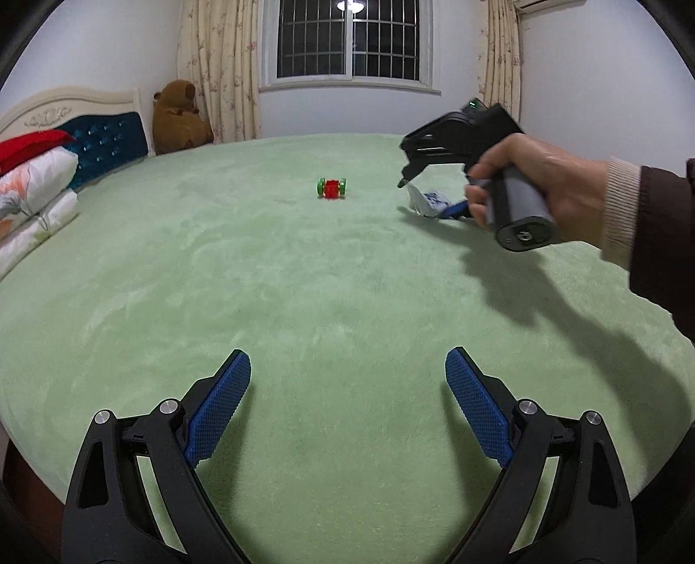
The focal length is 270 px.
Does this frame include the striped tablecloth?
No
what depth is the spot at 152,376 at
In cm, please. Just the number.
11.5
Point to the brown teddy bear.
178,116
